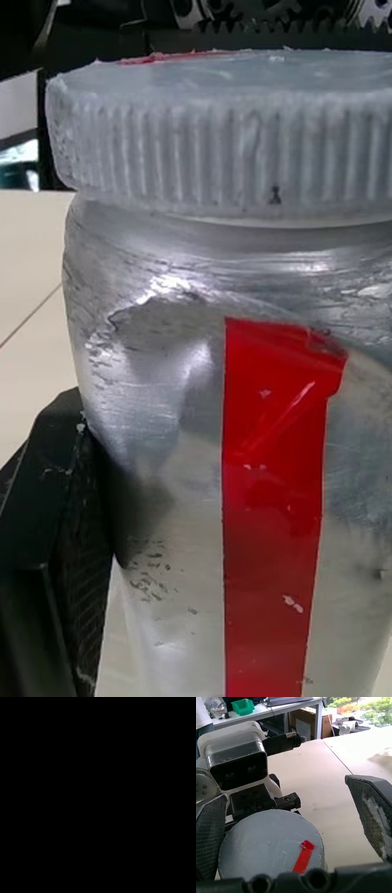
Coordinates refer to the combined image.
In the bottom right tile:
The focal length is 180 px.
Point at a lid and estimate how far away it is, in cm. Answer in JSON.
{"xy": [270, 849], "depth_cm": 8.1}
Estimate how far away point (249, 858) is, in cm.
7.9
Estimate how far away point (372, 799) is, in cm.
7.4
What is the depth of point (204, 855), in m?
0.07
